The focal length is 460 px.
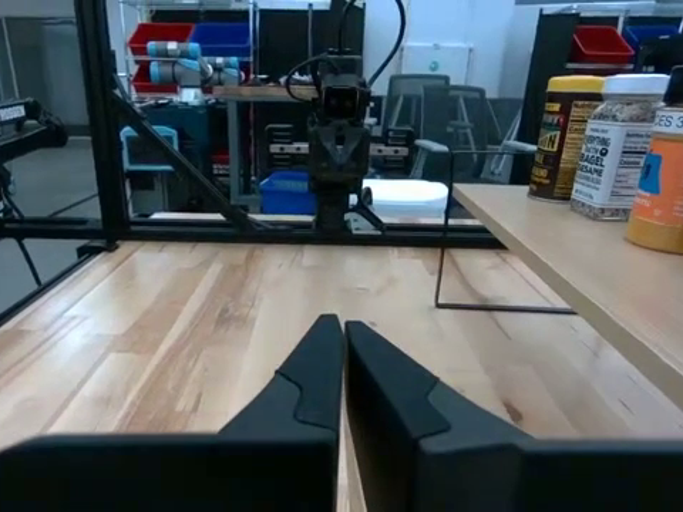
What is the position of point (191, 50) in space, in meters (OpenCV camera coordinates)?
(-0.793, -1.084, 2.361)

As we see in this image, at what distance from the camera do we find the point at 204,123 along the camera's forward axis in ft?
8.413

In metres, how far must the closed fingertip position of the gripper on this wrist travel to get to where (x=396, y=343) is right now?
0.378

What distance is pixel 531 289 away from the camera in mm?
627

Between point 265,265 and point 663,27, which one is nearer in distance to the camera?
point 265,265

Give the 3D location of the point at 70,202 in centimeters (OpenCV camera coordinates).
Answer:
(-233.4, -46.0, 375.2)

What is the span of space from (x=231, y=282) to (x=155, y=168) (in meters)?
2.160

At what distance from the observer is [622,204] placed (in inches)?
14.89

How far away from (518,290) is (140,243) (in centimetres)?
57.7

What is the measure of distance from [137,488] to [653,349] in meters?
0.214

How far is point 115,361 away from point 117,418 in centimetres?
8.6

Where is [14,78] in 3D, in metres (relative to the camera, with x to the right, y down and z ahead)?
(-2.800, -1.523, 3.685)

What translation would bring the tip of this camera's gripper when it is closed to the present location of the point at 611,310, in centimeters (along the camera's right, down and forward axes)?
(12.6, 0.6, 11.8)

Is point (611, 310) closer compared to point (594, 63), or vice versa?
point (611, 310)

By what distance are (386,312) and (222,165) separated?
2.768 meters

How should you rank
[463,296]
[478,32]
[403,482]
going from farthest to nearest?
[478,32] → [463,296] → [403,482]

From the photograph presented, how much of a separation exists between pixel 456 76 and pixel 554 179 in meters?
3.983

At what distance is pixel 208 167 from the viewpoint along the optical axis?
2.743 meters

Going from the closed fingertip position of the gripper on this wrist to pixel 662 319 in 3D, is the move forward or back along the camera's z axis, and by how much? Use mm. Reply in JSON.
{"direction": "forward", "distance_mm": 113}

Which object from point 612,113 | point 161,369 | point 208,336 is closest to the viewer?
point 612,113

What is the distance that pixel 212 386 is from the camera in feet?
1.282

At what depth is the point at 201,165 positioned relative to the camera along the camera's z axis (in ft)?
8.729

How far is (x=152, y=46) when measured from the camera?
2.379m

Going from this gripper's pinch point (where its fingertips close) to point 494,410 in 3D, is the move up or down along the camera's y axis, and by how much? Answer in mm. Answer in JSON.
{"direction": "down", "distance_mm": 106}

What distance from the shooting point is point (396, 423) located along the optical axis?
0.219ft

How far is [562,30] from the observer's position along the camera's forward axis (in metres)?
3.321
